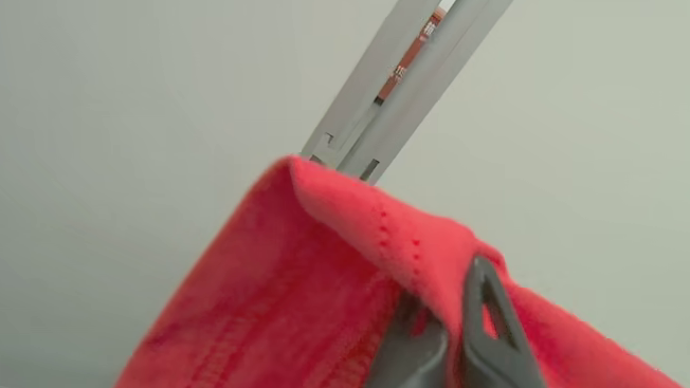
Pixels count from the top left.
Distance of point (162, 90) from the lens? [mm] Roughly 452 mm.
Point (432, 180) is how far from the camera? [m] About 0.531 m.
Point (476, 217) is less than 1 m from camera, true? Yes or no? Yes.
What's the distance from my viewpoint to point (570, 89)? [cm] Looks like 49.7 cm.
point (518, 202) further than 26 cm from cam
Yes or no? Yes.
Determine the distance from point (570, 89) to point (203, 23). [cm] About 33.6 cm, straight-line.
